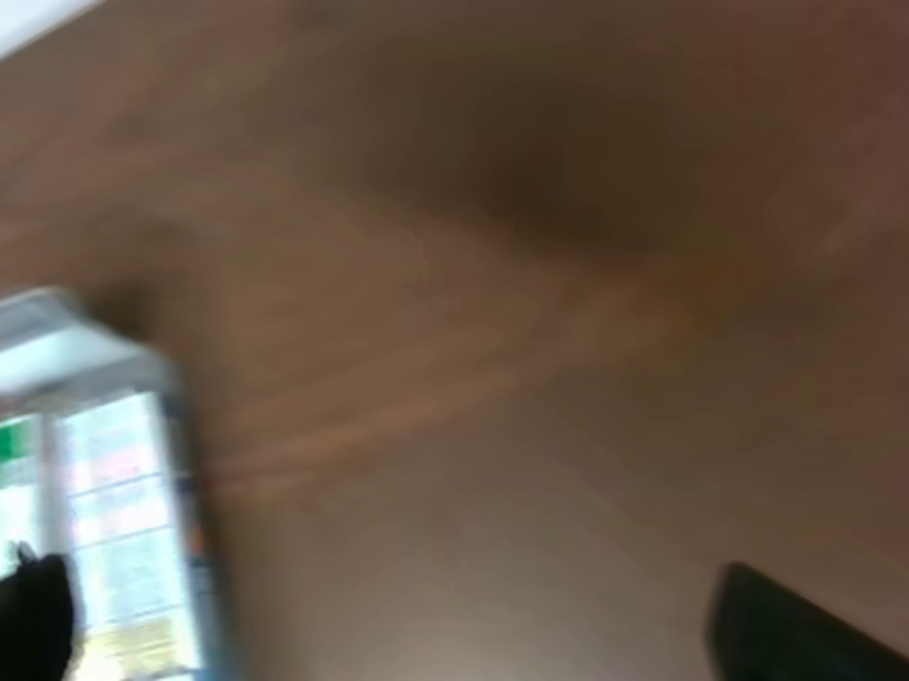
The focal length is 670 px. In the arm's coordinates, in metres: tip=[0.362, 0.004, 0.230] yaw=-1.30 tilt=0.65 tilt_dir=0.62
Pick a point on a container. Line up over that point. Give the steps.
Container: at (52, 426)
Going straight down, the gripper lands at: (517, 527)
Gap right in the picture ≈ -0.231 m
Gap up in the picture ≈ 0.047 m
Picture right, in the arm's axes = (cos(yaw), sin(yaw)) = (cos(-1.30), sin(-1.30)) = (0.267, -0.964)
Picture up, in the arm's axes = (-sin(yaw), cos(yaw)) = (0.964, 0.267)
Move = gap right × picture right + gap up × picture up = -0.231 × (0.267, -0.964) + 0.047 × (0.964, 0.267) = (-0.016, 0.235) m
Target = tip + move = (0.362, 0.004) + (-0.016, 0.235) = (0.346, 0.239) m
Length of the move = √((-0.016)² + 0.235²) = 0.236 m
Lined up before moving (within 0.02 m)? 0.236 ≥ 0.02, so no
